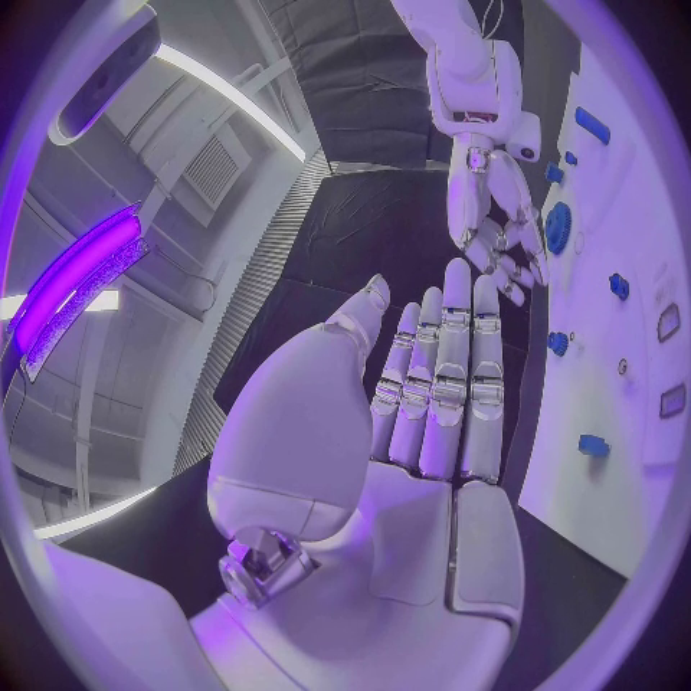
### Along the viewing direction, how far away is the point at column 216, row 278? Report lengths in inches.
59 inches

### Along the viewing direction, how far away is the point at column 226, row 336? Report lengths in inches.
48 inches

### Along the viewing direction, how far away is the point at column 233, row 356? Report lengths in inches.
41 inches

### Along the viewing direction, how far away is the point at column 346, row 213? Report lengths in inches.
42 inches

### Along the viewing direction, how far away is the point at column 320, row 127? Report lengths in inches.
40 inches

